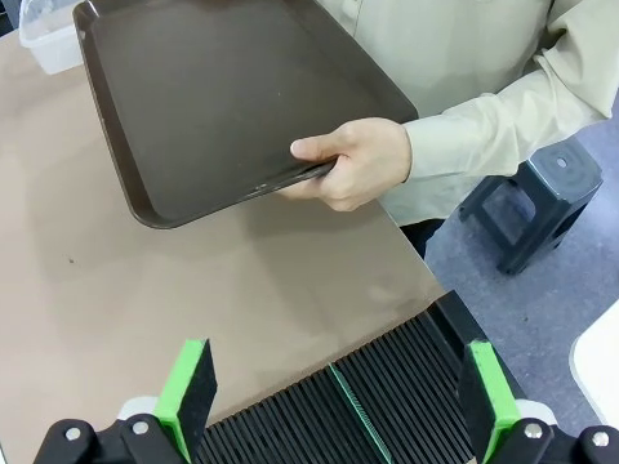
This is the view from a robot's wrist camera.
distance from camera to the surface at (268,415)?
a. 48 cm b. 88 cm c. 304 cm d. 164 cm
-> a.
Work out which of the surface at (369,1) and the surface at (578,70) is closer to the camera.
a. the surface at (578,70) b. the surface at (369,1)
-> a.
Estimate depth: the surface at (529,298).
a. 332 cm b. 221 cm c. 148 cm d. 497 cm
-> c.
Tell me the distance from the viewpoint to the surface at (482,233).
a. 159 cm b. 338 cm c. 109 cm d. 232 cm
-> a.
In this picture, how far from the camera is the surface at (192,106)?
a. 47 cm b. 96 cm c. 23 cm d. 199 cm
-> a.
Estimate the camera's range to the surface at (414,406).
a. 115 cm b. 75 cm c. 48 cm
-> c.
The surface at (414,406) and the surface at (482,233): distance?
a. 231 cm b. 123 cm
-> b.
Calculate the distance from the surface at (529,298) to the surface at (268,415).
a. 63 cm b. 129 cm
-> b.
